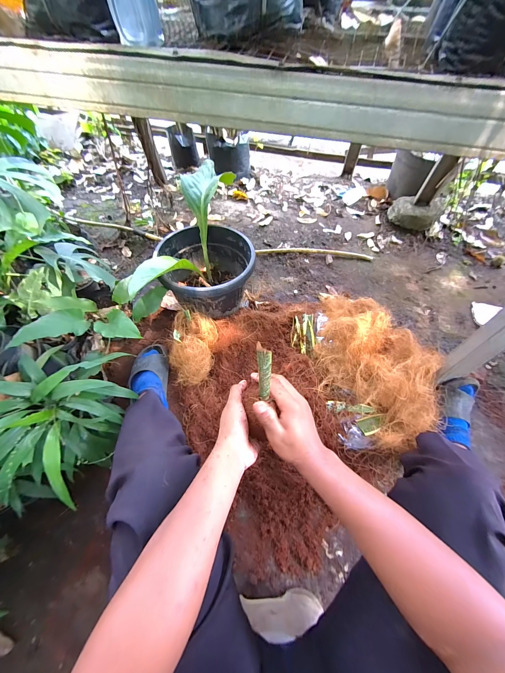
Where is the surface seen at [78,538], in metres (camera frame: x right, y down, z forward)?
(-0.438, 0.508, 0.632)

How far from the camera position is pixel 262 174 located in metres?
1.611

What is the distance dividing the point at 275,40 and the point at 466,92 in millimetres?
333

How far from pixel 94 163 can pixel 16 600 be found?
2135mm

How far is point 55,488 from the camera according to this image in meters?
0.488

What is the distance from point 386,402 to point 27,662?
100.2 centimetres

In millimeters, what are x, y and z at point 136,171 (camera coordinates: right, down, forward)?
(-752, -1072, 1626)

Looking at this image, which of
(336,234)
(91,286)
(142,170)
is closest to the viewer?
(91,286)

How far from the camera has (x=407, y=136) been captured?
0.381 m

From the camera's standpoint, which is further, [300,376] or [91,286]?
[91,286]

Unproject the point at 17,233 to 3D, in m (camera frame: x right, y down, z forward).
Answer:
(-0.695, -0.305, 0.744)

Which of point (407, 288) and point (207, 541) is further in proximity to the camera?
point (407, 288)

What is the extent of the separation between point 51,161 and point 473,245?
97.60 inches

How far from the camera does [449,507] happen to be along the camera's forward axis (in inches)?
13.47

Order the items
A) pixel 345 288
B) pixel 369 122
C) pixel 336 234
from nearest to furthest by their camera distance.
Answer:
1. pixel 369 122
2. pixel 345 288
3. pixel 336 234

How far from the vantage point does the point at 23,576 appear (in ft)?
1.955

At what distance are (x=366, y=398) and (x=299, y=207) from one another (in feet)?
3.814

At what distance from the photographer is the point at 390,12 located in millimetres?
745

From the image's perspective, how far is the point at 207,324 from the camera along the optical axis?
2.763ft

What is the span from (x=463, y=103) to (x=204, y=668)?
31.25 inches

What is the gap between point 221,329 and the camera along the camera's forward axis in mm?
892

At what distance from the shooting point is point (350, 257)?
1.205m

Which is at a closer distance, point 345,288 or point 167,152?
point 345,288
